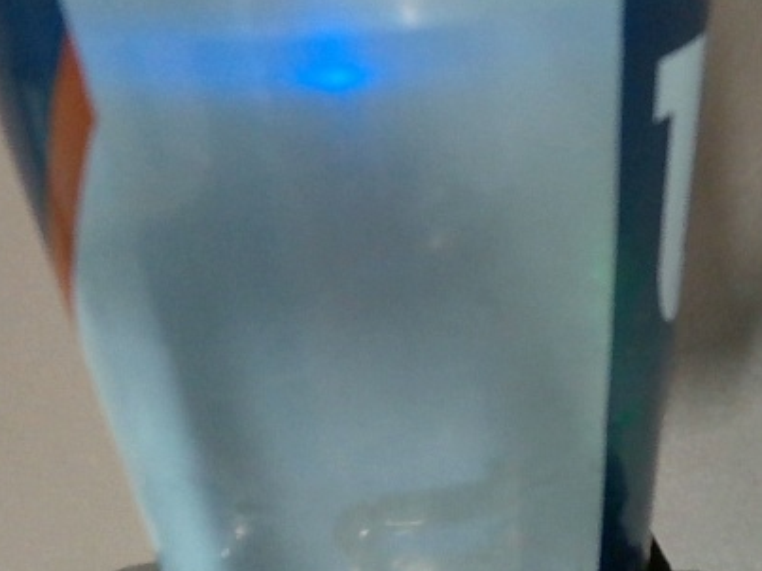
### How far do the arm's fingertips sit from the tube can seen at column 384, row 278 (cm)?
8.3

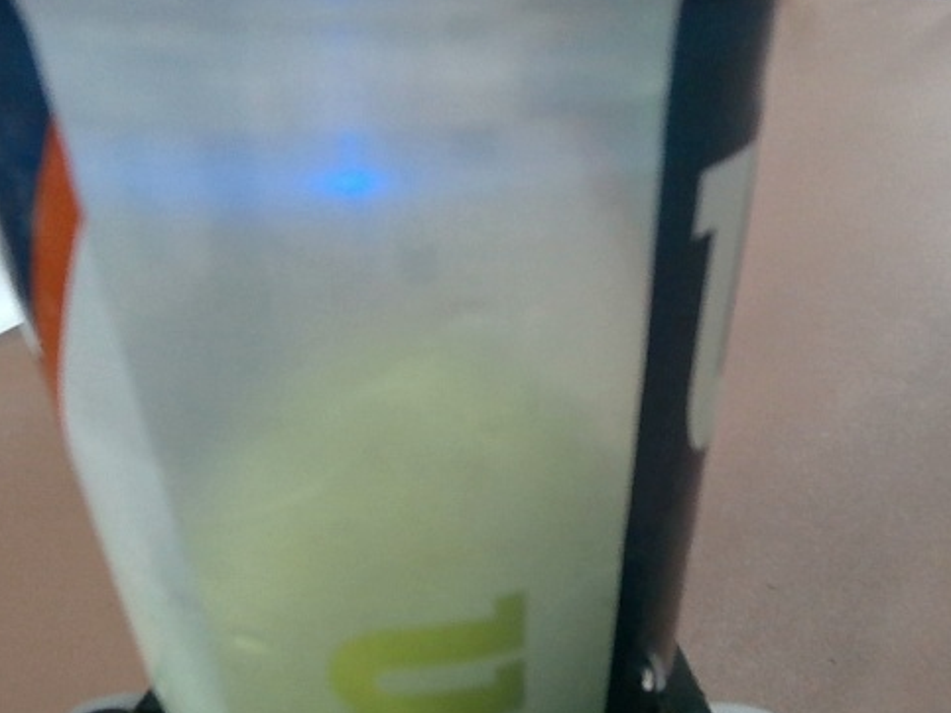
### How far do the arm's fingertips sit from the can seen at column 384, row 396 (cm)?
11.4

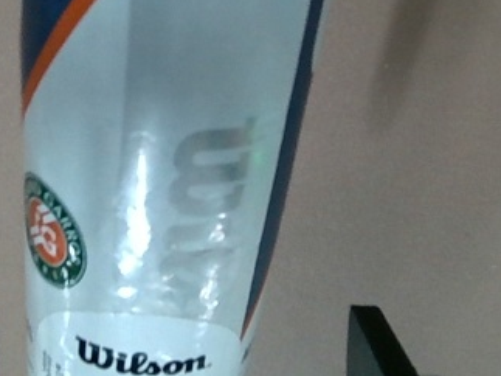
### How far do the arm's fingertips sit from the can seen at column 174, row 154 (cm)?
6.6

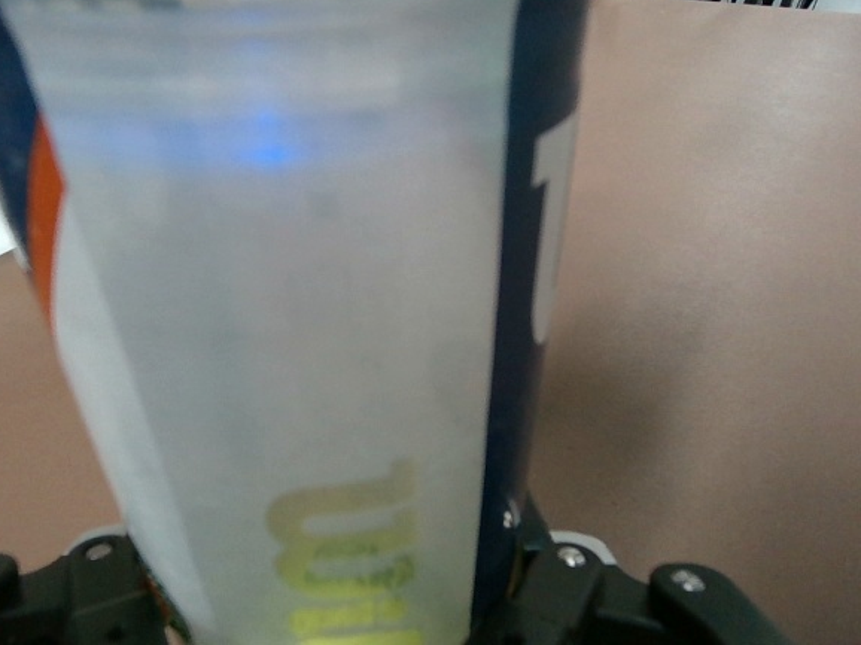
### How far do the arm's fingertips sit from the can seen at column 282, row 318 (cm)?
11.4

